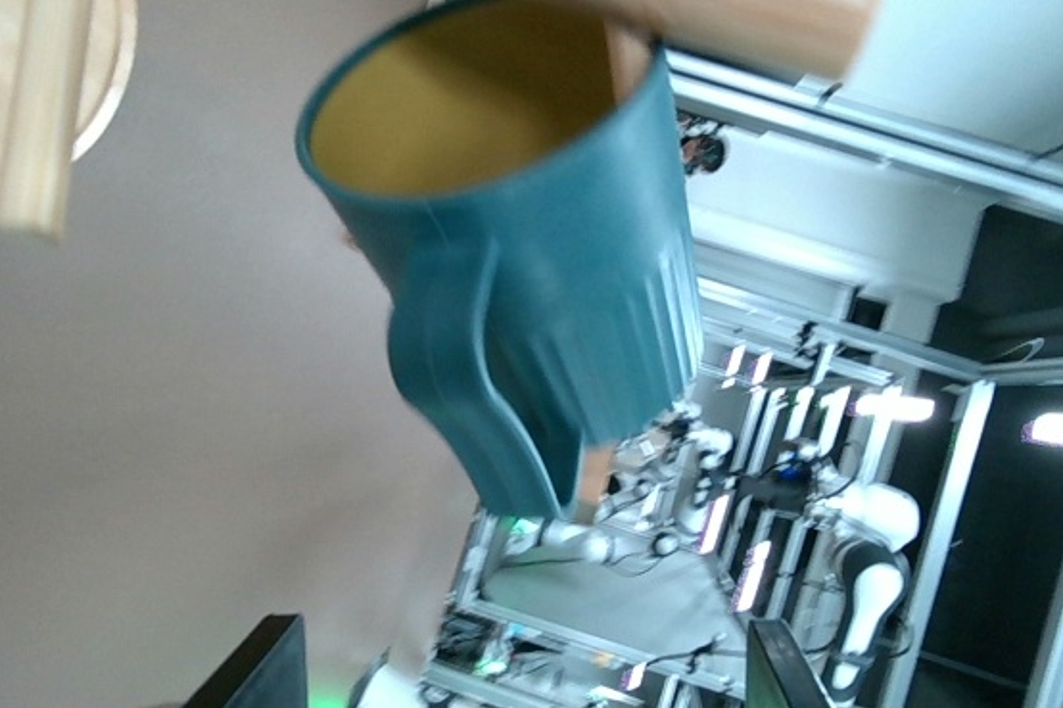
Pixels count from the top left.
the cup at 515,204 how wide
70mm
